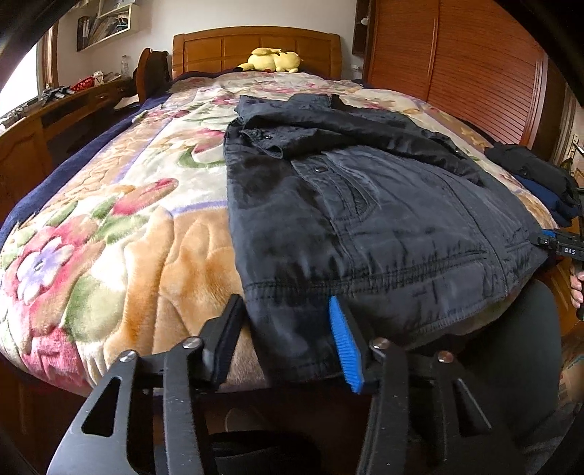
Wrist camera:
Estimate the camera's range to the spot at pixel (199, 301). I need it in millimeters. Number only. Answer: 115
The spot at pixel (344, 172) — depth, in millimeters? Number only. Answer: 228
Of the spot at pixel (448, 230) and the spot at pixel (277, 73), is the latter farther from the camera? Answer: yes
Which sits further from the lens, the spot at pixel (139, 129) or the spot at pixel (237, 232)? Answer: spot at pixel (139, 129)
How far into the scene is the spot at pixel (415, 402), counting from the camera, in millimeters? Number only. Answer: 51
